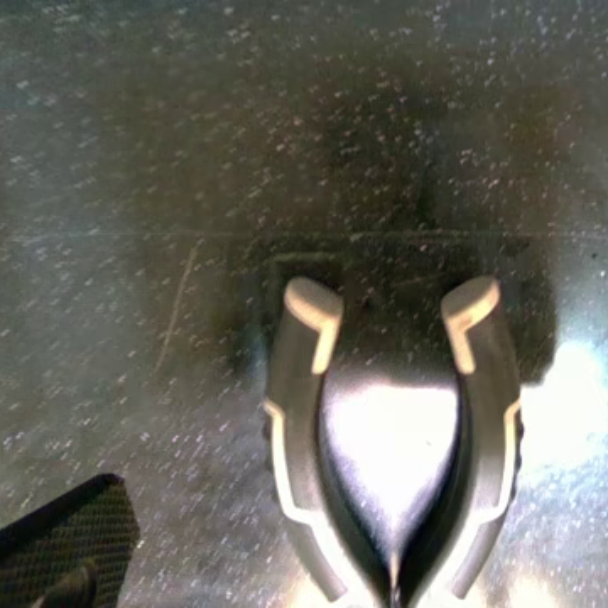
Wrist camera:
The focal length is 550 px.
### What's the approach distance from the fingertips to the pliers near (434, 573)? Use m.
0.015 m.

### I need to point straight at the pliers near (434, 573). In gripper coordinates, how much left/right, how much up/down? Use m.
0.011 m right, then 0.036 m down.

